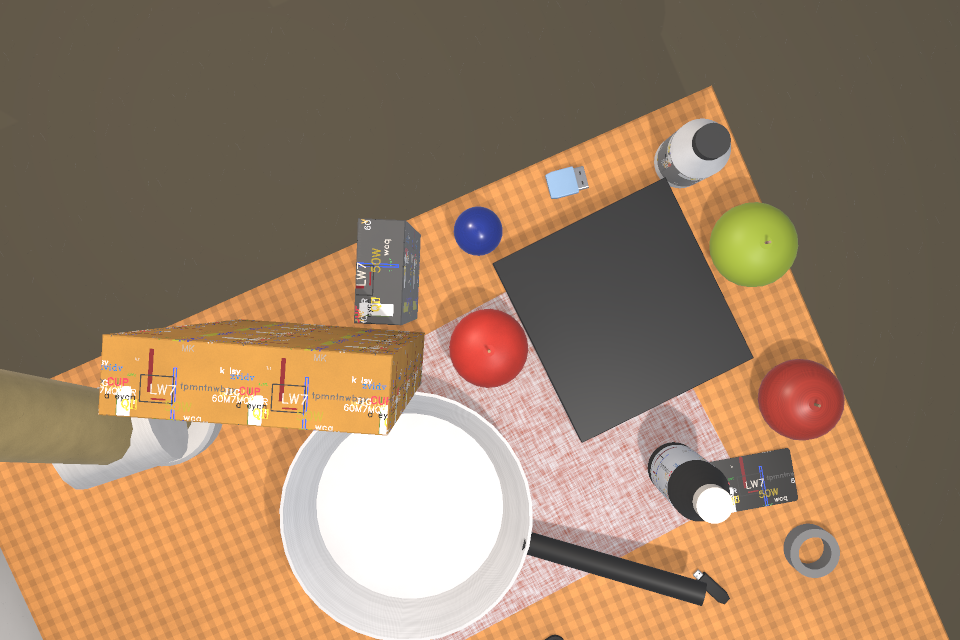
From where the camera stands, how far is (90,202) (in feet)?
5.785

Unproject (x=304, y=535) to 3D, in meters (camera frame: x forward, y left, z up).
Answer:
(0.827, 0.171, -0.210)

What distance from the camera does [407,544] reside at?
2.776 feet

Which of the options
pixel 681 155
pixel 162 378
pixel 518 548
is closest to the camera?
pixel 162 378

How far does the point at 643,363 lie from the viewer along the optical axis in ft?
2.687

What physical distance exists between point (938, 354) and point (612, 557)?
1.289 metres

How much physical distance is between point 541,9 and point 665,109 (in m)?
1.010

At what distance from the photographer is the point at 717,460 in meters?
0.847

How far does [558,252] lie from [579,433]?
0.577 ft

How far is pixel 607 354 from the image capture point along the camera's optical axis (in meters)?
0.819

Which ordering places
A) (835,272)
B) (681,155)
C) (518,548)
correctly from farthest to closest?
(835,272) → (518,548) → (681,155)

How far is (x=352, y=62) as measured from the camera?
1753 mm

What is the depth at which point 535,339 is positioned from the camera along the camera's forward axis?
0.818 metres

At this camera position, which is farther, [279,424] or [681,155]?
[681,155]

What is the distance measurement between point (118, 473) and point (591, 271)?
0.456m

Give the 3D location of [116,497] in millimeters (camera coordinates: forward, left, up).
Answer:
(851, 364, -178)

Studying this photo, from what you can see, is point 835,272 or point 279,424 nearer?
point 279,424

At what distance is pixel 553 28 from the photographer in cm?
175.0

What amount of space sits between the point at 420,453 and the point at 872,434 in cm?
128.8

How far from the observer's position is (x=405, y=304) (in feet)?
2.304

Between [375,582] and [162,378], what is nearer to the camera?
[162,378]

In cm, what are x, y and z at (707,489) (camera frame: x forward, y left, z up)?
(69.7, -18.7, -13.9)

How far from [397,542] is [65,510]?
1.099 feet
